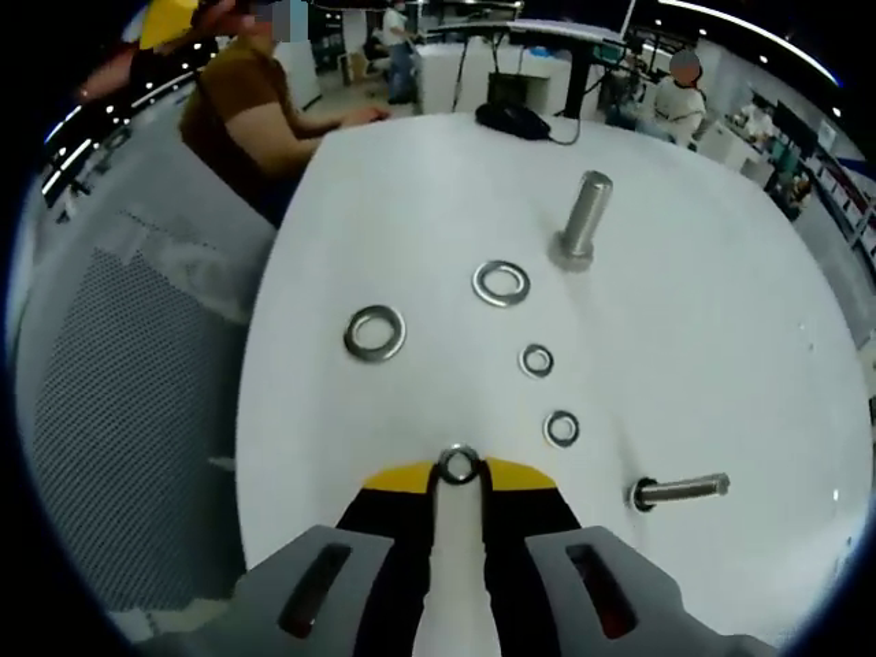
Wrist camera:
(1) Exceeds 0.01m in width: the small washer at (497, 300)?
Solution: Yes.
(2) Could you estimate how far the small washer at (497, 300) is from the camera?
Solution: The depth of the small washer at (497, 300) is 0.169m.
